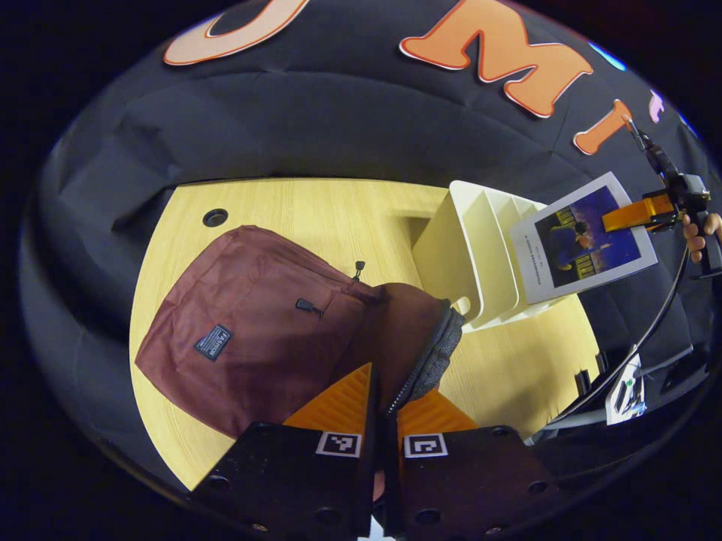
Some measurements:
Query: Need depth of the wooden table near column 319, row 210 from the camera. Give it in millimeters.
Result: Approximately 493 mm
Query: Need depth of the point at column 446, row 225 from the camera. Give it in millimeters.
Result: Approximately 366 mm
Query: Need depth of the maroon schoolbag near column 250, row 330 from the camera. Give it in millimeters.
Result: Approximately 274 mm
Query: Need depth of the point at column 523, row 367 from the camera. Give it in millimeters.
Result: Approximately 396 mm
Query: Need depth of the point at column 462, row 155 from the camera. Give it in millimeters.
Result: Approximately 471 mm
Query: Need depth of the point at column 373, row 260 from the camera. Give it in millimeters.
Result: Approximately 454 mm
